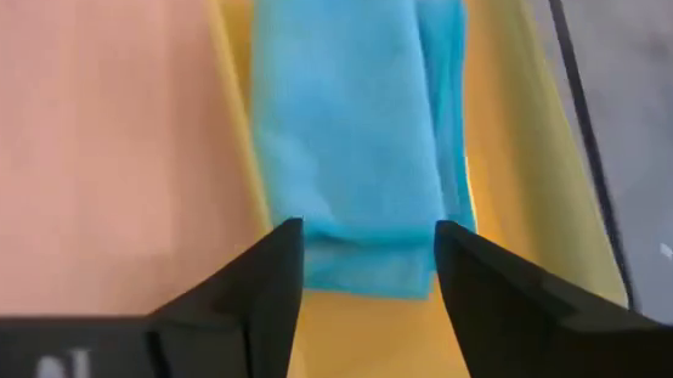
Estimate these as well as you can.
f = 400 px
the surface at (437, 247) or the surface at (88, 84) nearer to camera
[A] the surface at (88, 84)
[B] the surface at (437, 247)
B
the surface at (247, 357) or the surface at (118, 140) nearer to camera
[A] the surface at (247, 357)
[B] the surface at (118, 140)
A
How far is the surface at (33, 75) from the surface at (118, 140)?
[A] 3 cm
[B] 5 cm
B
What's the distance to the surface at (33, 75) from the camera position?
[A] 9 cm
[B] 29 cm
[C] 13 cm
[D] 19 cm
D
What's the camera's distance to the surface at (399, 175)?
[A] 19 cm
[B] 9 cm
A
Could you estimate how far the surface at (411, 103) is from the camera?
[A] 13 cm
[B] 19 cm
[C] 29 cm
B
